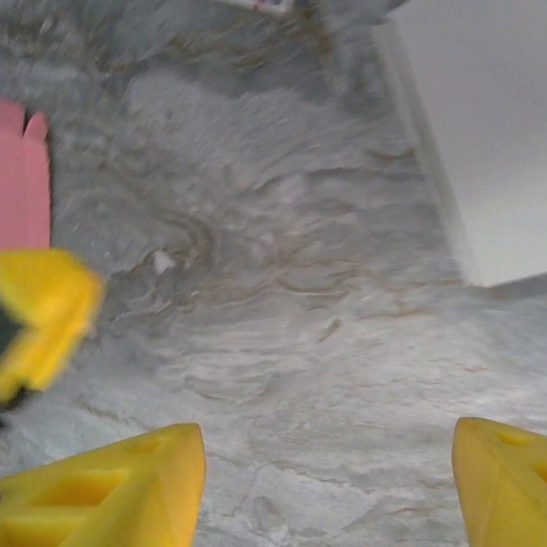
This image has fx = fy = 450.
The gripper's remaining advance to be level with the white slab near (539, 125) is 13.5 cm.
Seen from the wrist camera, the white slab near (539, 125) is offset from the fingertips by 9.5 cm right.
To line the gripper up with the white slab near (539, 125) in its own frame, it must move 4.8 cm up.
